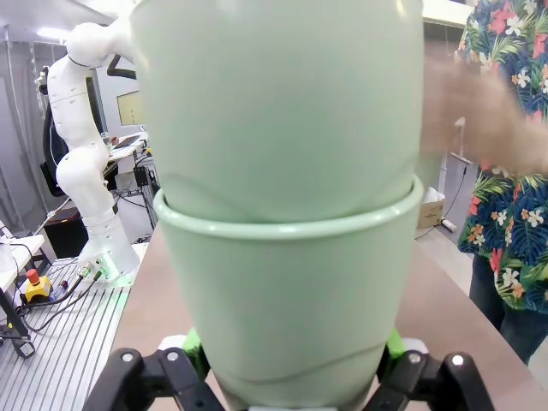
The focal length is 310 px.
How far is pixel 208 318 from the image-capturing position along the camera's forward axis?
83 mm

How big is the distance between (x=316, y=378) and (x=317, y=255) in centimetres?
4.6

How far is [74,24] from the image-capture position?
353.7 cm

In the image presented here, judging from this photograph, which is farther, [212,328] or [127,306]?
[127,306]

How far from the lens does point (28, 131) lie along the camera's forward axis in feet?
11.021

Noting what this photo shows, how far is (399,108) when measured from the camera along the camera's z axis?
6.0 cm

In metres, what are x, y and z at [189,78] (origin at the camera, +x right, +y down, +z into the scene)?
(-0.017, -0.028, 0.056)

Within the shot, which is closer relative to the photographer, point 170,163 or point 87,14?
point 170,163

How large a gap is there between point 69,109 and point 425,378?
0.855 m

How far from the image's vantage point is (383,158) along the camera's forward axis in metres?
0.063

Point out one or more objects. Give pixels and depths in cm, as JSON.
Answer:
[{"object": "green cup", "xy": [292, 300], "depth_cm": 7.1}]

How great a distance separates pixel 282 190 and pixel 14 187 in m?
4.539

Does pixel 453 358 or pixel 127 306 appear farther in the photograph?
pixel 127 306

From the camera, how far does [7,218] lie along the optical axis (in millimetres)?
2790

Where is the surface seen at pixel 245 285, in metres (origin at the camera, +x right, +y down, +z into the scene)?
(-0.007, 0.016, 0.071)

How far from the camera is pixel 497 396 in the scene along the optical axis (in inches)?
10.61

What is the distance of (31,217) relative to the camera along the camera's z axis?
331.8cm

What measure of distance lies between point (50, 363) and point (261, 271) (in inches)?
31.52
